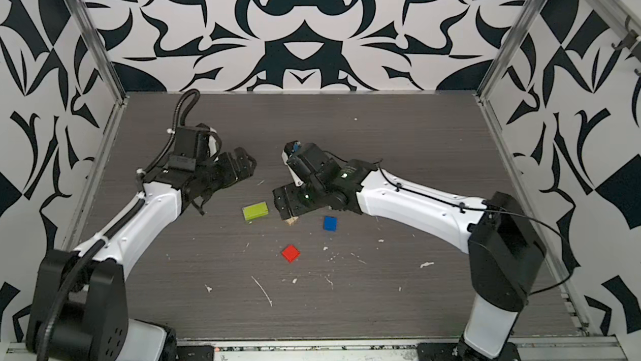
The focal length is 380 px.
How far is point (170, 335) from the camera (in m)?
0.676
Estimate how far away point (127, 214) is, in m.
0.531
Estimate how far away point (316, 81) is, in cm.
125.0
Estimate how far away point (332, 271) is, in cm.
87.6
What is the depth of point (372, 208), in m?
0.602
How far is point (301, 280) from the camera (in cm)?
86.5
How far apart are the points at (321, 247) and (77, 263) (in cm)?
59.0
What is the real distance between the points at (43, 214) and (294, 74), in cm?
78.0
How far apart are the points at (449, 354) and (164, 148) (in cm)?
68.5
